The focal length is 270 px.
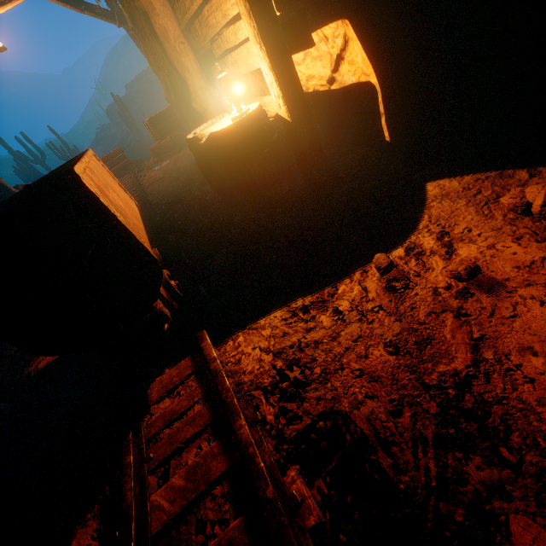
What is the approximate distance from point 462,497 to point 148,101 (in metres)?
39.6

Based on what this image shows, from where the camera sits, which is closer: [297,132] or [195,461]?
[195,461]

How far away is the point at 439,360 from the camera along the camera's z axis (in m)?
1.42

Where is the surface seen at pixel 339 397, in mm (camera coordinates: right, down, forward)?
(348, 649, 1418)

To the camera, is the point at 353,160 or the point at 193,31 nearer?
the point at 353,160

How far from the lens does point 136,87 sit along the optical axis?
32406 mm

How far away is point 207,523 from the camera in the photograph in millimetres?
1358

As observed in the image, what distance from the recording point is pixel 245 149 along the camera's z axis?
9.21 ft

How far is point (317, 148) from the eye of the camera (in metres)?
2.86

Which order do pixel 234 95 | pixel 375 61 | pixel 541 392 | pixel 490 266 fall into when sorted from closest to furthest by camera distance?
pixel 541 392 → pixel 490 266 → pixel 375 61 → pixel 234 95

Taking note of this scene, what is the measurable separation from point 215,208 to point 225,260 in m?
1.15

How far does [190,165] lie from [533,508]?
7313 mm

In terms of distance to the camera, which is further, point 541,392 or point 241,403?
point 241,403

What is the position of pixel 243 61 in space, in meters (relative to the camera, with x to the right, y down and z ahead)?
(-0.35, -2.50, 3.23)

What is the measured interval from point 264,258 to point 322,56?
2.33 meters

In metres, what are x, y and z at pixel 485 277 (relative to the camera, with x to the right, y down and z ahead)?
(1.28, 0.03, 1.64)

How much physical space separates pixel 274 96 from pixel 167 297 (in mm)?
2121

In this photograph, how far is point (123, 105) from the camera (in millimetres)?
20938

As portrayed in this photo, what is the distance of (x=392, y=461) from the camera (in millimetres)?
1192

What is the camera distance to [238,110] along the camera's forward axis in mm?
2777

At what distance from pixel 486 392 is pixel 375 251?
1.16 m

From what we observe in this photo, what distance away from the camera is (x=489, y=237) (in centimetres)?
184

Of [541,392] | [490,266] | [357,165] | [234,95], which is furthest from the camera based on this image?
[357,165]
